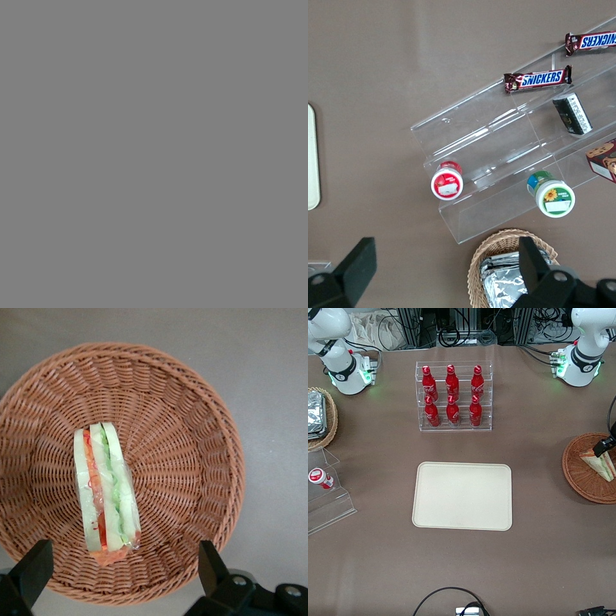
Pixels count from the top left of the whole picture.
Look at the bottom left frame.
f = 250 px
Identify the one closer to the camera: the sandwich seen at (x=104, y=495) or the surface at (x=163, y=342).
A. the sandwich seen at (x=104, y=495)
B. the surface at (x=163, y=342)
A
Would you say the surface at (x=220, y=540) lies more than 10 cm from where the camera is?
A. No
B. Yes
B
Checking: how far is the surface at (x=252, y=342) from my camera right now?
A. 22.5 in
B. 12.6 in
B
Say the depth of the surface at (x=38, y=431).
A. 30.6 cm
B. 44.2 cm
A
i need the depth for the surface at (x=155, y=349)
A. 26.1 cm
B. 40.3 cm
A
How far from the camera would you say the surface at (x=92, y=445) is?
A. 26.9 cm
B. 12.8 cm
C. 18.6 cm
A
